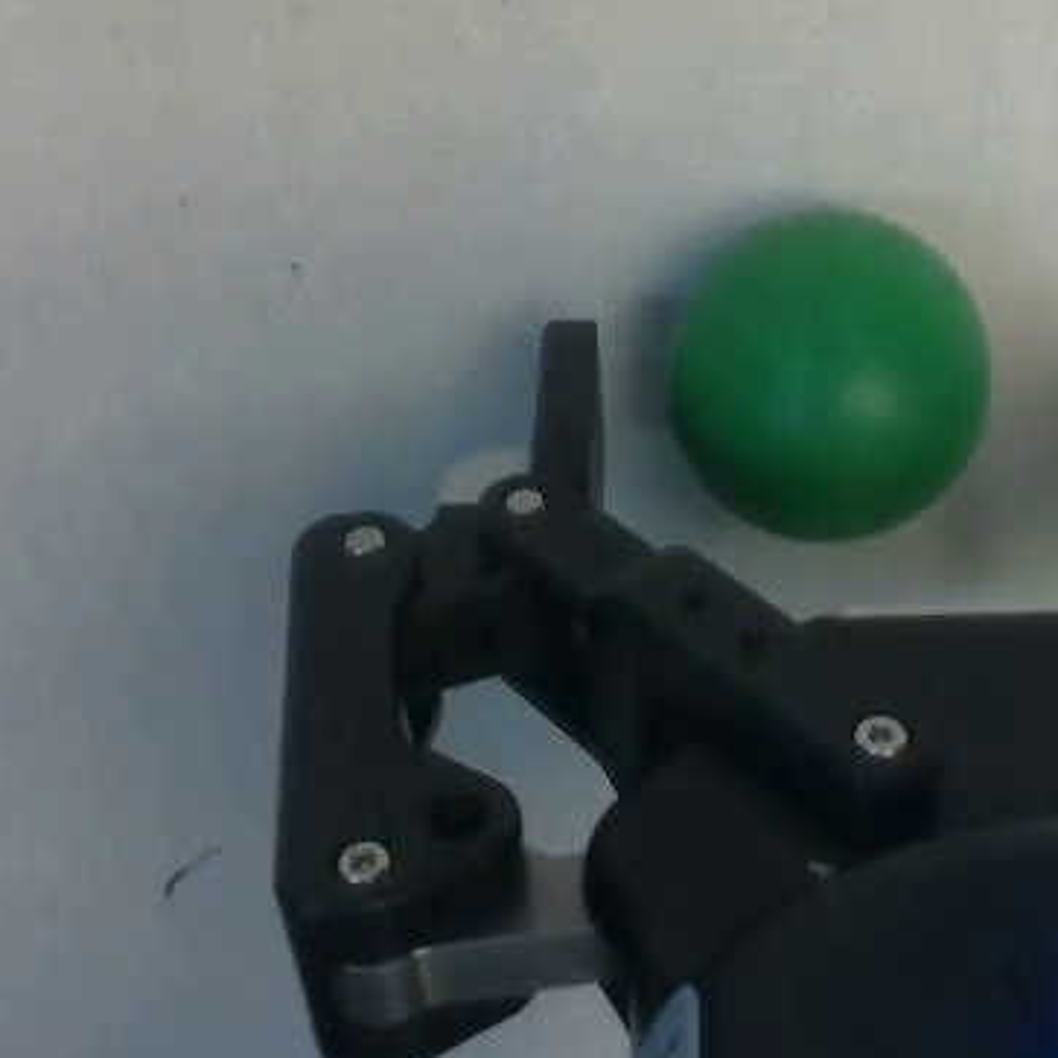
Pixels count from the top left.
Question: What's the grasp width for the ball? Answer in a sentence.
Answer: I'd put it at 4.1cm.

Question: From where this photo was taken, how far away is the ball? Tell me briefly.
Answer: Looks like 21.8cm.

